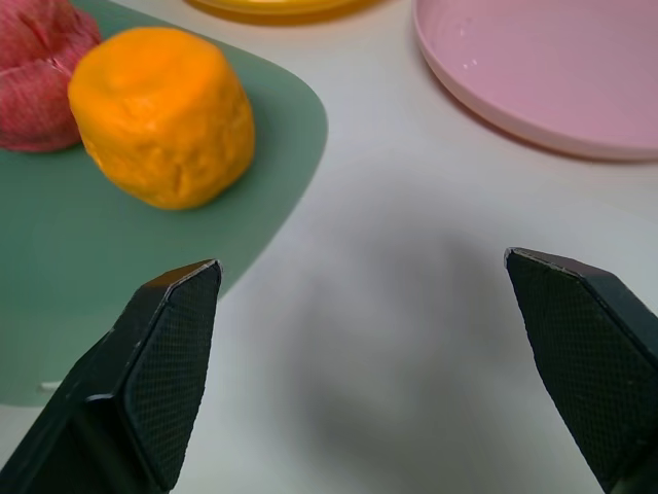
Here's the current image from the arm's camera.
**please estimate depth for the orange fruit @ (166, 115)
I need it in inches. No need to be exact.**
around 5 in

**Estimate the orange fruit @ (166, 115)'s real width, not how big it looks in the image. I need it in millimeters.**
around 64 mm

